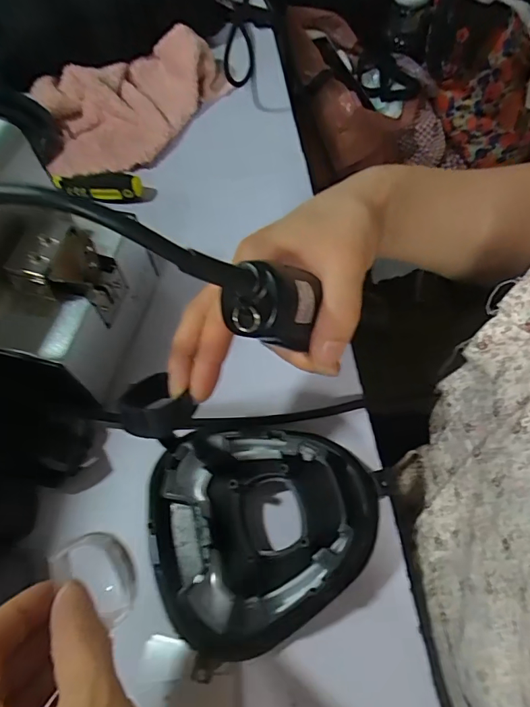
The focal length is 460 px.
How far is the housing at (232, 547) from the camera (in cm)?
29.1
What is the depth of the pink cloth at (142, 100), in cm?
47.3
